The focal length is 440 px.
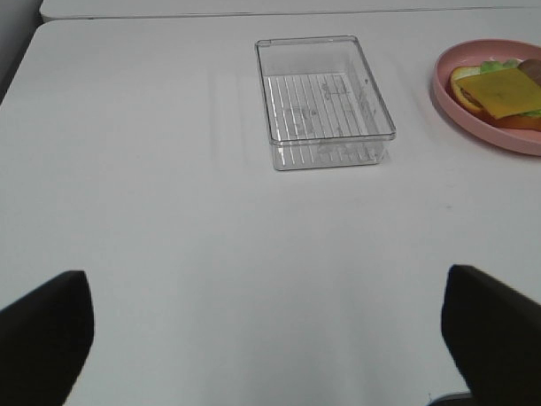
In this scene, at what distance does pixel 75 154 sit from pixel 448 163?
0.420m

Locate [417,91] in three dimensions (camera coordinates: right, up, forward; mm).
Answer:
(194, 147, 575)

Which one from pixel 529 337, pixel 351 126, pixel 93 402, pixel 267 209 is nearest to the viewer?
pixel 529 337

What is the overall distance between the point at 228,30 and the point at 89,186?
33.7 cm

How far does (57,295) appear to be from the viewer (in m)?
0.102

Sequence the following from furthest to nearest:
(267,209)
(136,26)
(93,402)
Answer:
(136,26) → (267,209) → (93,402)

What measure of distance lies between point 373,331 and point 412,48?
443 millimetres

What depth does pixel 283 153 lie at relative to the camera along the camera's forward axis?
1.543ft

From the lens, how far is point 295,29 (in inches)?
26.08

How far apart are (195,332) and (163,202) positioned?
14.4 cm

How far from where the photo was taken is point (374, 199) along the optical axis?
463 millimetres

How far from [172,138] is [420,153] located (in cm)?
28.9

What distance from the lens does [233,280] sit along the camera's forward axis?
1.311 ft

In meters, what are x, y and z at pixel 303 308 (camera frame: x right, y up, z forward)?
(0.028, -0.092, 0.384)

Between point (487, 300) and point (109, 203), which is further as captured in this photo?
point (109, 203)

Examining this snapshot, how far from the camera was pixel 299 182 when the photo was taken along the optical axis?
0.475 metres

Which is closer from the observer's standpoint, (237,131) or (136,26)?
(237,131)

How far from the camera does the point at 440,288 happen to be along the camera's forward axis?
0.401m

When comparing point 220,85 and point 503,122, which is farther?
point 220,85

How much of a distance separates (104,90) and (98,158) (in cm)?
12.2

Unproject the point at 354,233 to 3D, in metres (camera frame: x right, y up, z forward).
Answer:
(0.083, -0.030, 0.435)

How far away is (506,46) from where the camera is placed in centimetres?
59.9

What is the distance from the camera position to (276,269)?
0.408 m
